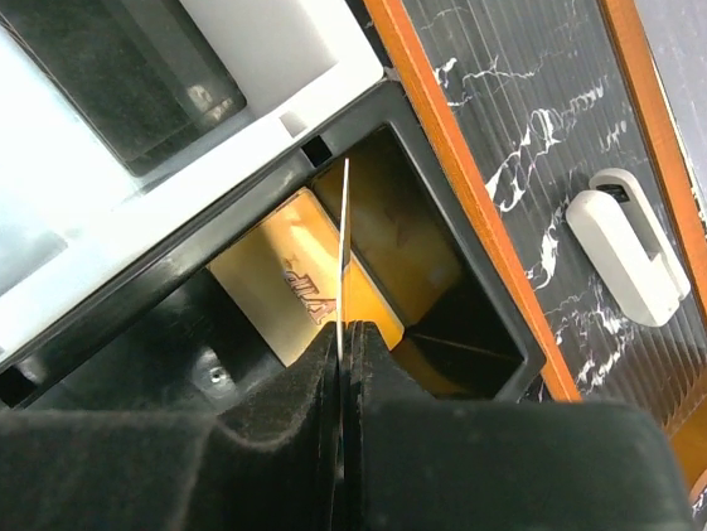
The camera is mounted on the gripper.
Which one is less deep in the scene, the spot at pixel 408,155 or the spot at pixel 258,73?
The spot at pixel 408,155
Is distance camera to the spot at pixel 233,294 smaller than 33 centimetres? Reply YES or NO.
YES
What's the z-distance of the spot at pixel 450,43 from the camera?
25.9 centimetres
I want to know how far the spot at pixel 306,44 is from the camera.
15.4 centimetres
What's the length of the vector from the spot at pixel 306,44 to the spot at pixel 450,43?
13.2 centimetres
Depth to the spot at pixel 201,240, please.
12.2 centimetres
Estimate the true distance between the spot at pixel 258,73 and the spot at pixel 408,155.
6.9 centimetres
